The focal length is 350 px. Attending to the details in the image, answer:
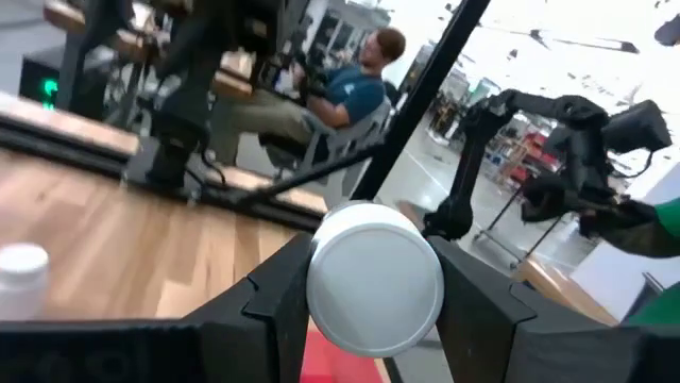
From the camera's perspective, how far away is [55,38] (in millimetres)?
3239

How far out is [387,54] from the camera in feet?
7.13

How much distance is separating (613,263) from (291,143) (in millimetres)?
2587

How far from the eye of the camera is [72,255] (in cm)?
41.3

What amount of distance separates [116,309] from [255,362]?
42.0 cm

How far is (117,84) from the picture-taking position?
7.094 ft

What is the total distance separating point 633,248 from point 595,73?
4.33 m

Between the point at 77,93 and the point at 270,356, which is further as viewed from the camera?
the point at 77,93

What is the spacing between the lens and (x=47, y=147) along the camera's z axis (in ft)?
1.76

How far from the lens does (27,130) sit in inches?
21.63

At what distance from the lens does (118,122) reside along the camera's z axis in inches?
82.91

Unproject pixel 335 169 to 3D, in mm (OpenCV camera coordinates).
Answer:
(-13, -48, 661)

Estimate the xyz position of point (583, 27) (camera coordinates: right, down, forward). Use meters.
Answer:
(2.730, -1.891, 3.845)

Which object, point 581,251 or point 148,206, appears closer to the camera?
point 148,206

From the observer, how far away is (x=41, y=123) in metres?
0.59

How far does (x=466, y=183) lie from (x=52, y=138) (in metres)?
0.82

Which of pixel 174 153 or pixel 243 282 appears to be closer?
pixel 243 282
